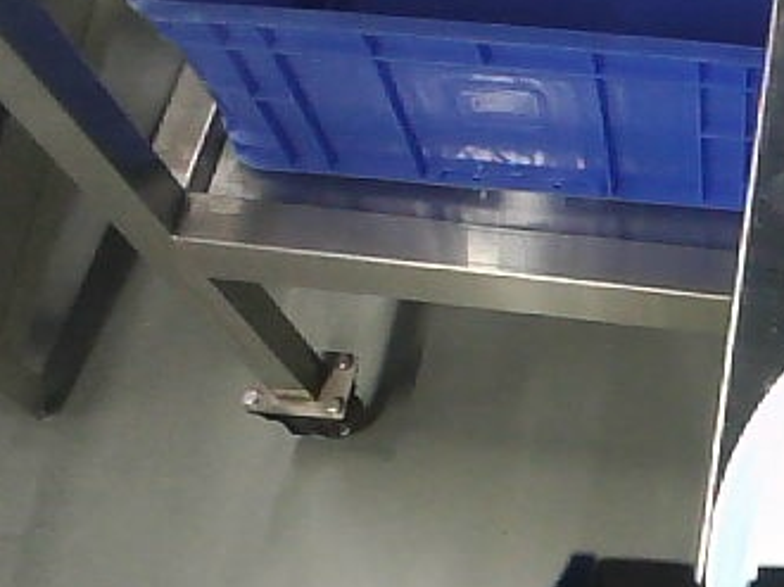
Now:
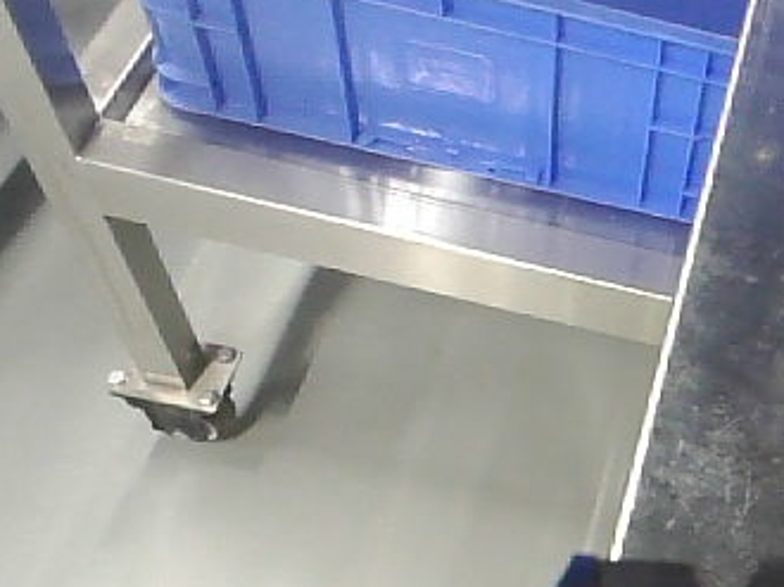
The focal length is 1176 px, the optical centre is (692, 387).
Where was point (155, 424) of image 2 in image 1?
[292, 430]
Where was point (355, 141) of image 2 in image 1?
[424, 176]
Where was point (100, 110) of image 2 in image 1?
[185, 185]
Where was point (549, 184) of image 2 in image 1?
[613, 193]
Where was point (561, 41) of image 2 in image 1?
[601, 73]
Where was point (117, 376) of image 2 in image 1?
[251, 396]
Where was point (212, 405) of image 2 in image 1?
[340, 411]
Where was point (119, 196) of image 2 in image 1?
[219, 261]
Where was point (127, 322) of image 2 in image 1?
[249, 352]
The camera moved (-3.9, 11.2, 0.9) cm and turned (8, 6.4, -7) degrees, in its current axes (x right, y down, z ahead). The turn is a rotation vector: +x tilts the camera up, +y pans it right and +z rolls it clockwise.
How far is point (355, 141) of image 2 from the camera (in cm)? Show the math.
In image 1: (424, 176)
Lens distortion: small
With the camera's turn undone = (424, 176) rotated by (-8, -6.4, 7) degrees = (306, 299)
Disparity in y = 299 - 141 = 158 px
Pixels from centre = 299 - 387 = -88 px
Depth = (focal length * move down - pixels from centre * move ahead) / disparity = (1176 * 11.2 - (-88) * 0.9) / 158 = (13171.2 - (-79.2)) / 158 = 13250.4 / 158 = 83.9 cm
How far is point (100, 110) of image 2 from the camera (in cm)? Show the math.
In image 1: (185, 185)
Lens distortion: small
With the camera's turn undone = (185, 185) rotated by (-8, -6.4, 7) degrees = (52, 274)
Disparity in y = 274 - 110 = 164 px
Pixels from centre = 274 - 387 = -113 px
Depth = (focal length * move down - pixels from centre * move ahead) / disparity = (1176 * 11.2 - (-113) * 0.9) / 164 = (13171.2 - (-101.7)) / 164 = 13272.9 / 164 = 80.9 cm
